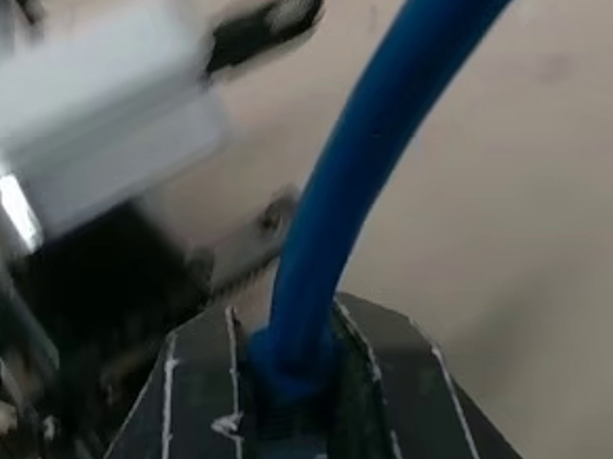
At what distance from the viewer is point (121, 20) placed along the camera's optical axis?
14.8cm

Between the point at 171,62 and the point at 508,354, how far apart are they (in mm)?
124

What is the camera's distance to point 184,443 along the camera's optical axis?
0.066 meters

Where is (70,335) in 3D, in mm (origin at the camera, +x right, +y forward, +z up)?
(-43, 149, -20)

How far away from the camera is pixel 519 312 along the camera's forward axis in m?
0.230

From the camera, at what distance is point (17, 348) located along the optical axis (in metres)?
0.157

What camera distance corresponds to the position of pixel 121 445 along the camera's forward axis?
0.220ft

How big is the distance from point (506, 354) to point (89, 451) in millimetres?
114

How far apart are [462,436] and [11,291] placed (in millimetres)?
108

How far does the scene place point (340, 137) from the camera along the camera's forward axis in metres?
0.068

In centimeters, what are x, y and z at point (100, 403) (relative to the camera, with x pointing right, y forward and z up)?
(-3.9, 15.3, -3.3)

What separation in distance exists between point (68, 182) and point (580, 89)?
0.211 m

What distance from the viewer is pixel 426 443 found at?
67mm

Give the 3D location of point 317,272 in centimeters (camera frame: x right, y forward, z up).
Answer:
(0.1, 7.5, -0.4)

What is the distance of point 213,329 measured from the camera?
83 millimetres

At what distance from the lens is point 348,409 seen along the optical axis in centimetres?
7.7

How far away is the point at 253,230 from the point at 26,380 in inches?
2.21
